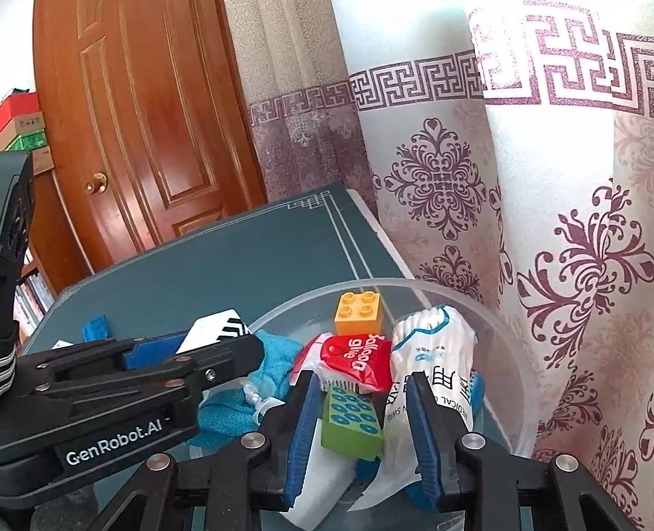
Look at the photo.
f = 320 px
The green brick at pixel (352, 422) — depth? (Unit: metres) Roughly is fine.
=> 0.14 m
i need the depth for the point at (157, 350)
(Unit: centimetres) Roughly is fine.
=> 15 cm
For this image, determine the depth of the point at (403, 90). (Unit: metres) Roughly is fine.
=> 0.31 m
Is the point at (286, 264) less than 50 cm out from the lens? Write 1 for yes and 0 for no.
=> 1
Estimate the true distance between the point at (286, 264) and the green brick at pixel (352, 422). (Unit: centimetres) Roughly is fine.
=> 29 cm
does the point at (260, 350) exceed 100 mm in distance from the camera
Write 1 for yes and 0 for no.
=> 1
